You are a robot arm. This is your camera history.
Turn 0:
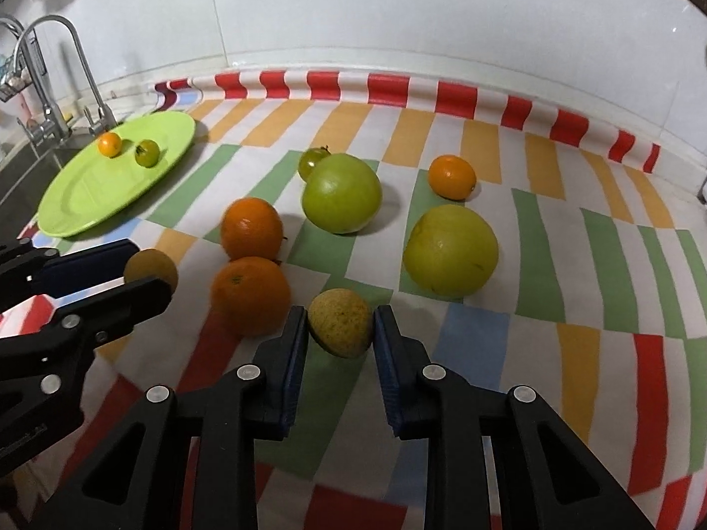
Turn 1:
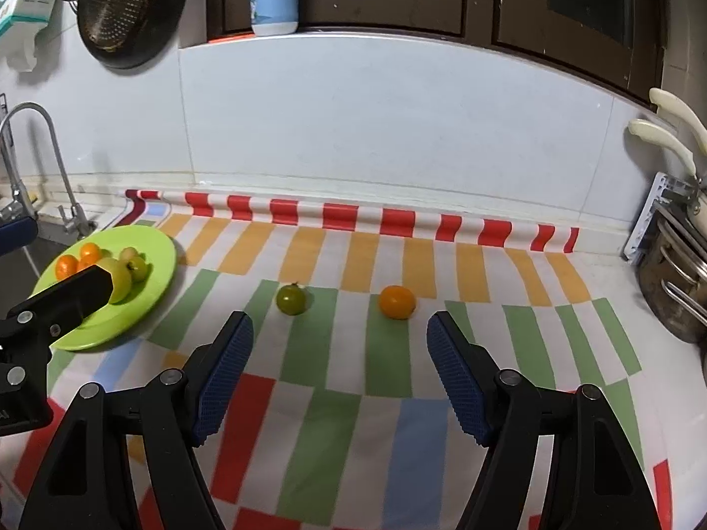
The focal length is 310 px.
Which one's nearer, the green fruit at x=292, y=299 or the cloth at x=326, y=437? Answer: The cloth
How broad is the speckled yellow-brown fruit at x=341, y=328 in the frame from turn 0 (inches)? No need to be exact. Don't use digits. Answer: One inch
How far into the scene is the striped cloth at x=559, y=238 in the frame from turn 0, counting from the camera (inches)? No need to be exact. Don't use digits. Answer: Seven inches
